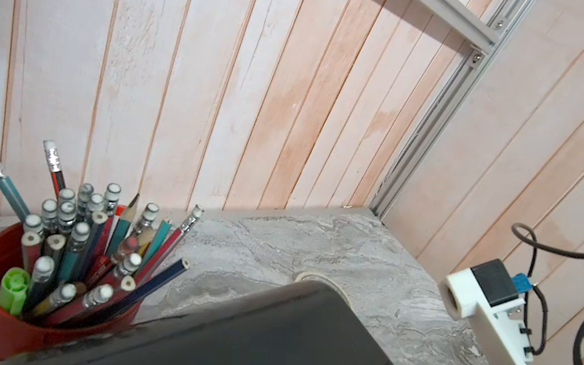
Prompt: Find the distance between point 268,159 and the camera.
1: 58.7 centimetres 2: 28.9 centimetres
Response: 1: 58.7 centimetres

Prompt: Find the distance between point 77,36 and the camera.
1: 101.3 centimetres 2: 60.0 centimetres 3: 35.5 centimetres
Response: 3: 35.5 centimetres

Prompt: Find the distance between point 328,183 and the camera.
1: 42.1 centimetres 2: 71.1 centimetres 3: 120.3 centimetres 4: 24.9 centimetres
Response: 2: 71.1 centimetres

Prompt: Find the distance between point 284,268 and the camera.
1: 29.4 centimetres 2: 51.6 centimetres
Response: 2: 51.6 centimetres

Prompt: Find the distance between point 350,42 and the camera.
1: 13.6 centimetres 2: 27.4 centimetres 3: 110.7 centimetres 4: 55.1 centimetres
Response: 4: 55.1 centimetres

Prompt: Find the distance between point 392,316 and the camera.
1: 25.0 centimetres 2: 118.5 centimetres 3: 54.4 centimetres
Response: 3: 54.4 centimetres

